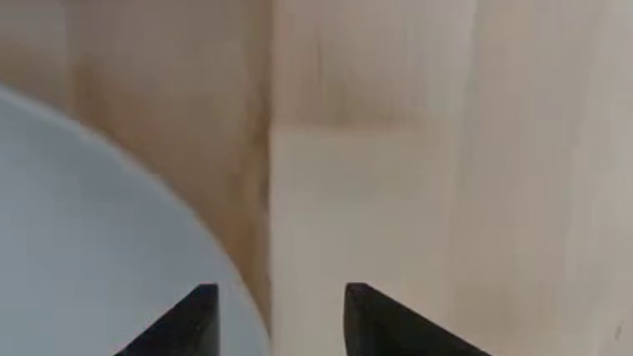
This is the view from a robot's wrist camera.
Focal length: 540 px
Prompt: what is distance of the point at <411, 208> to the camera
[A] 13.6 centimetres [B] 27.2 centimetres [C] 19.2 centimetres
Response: A

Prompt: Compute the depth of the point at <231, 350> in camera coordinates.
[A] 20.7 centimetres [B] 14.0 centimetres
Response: B

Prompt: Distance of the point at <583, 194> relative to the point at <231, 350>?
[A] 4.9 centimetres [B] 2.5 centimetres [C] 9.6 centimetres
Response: C

